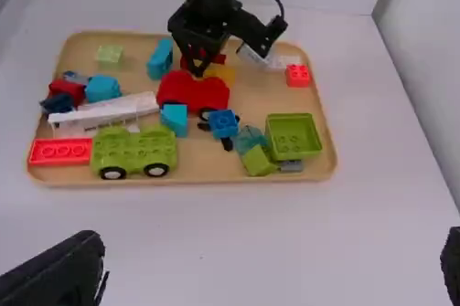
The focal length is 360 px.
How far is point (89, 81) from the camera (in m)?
0.48
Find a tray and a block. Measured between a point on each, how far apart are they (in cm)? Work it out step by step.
Tray: pixel (260, 92), depth: about 55.3 cm
Block: pixel (173, 113), depth: about 45.7 cm
Offset in the image plane: about 11.2 cm
Depth offset = 55.3 - 45.7 = 9.6 cm
Total distance = sqrt(offset in the image plane^2 + depth offset^2) = sqrt(11.2^2 + 9.6^2) = 14.8 cm
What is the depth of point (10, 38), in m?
0.53
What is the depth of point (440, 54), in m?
0.58
